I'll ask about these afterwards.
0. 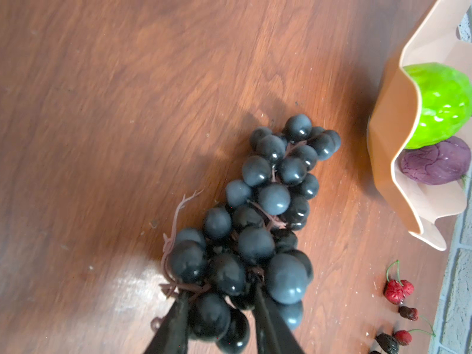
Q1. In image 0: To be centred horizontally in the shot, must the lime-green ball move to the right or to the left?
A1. Left

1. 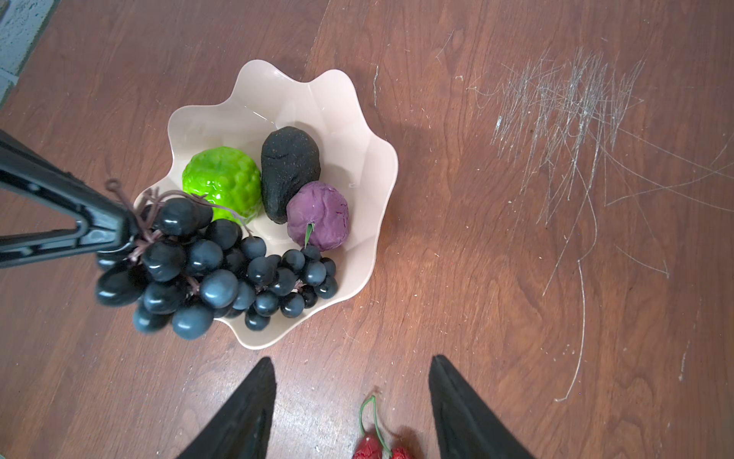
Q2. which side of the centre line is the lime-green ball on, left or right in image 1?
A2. Left

